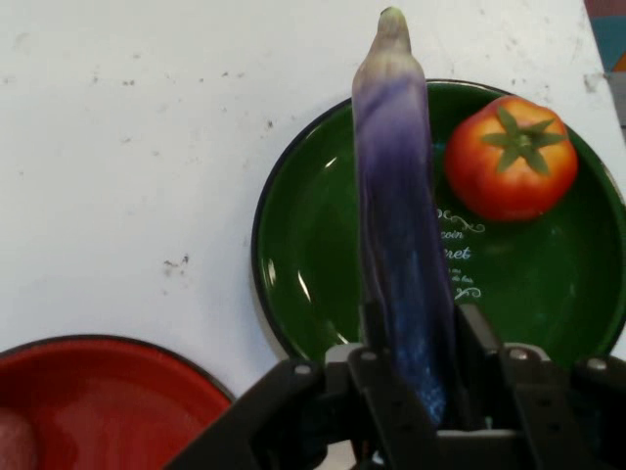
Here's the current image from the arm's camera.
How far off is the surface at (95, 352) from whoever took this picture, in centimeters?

Around 34.4 cm.

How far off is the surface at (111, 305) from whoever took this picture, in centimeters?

Around 38.5 cm.

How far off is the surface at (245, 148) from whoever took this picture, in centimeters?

Around 42.1 cm.

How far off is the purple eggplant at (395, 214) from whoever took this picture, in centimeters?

Around 17.9 cm.

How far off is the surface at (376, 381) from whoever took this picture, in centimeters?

Around 12.1 cm.

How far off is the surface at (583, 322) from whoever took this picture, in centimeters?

Around 35.1 cm.

